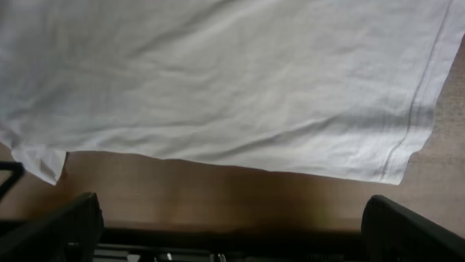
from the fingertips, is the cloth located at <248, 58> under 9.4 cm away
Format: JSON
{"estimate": false}

